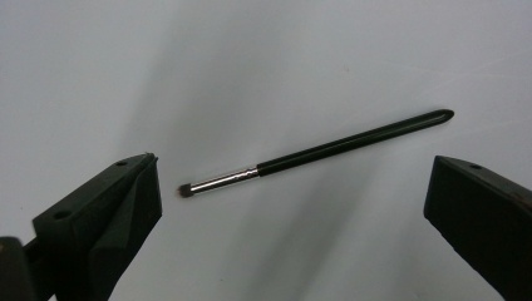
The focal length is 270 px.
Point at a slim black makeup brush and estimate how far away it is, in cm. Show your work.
Pixel: (314, 154)
Opposite edges: (180, 192), (453, 112)
Apparent size = sqrt((453 - 180)^2 + (192 - 112)^2) = 284 px
Physical size: about 15.6 cm
Distance = focal length * physical size / apparent size = 270 * 15.6 / 284 = 14.8 cm
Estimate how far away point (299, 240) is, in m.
0.156
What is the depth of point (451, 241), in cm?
8.4
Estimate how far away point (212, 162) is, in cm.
16.0
